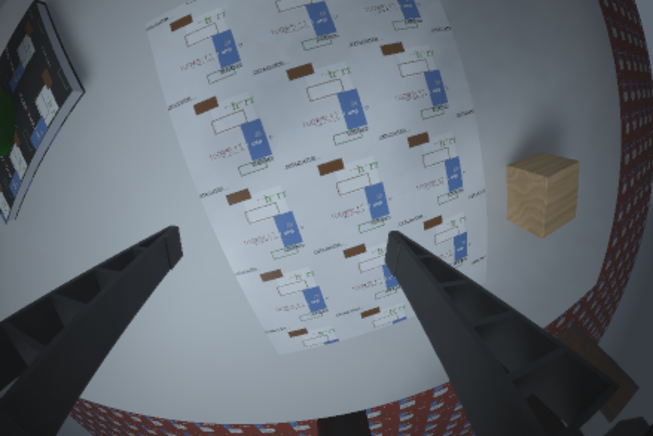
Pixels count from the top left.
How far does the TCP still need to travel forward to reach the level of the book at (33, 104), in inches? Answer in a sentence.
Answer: The along-axis distance from the fingertips to the book at (33, 104) works out to 1.1 in.
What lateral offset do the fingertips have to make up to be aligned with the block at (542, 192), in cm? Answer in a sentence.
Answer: To line the gripper up with the block at (542, 192), it needs to move 18.5 cm right.
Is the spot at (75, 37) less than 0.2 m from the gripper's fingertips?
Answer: No
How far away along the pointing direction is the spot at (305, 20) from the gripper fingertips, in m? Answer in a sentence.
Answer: In the gripper's forward direction, the gap from the tips to the spot at (305, 20) measures 0.049 m.
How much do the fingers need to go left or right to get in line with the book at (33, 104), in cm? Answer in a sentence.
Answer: I need to move sideways to line up with the book at (33, 104), and the move is 21.6 cm left.
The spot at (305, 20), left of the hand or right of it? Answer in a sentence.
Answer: For alignment with the spot at (305, 20), the direction of travel is right.
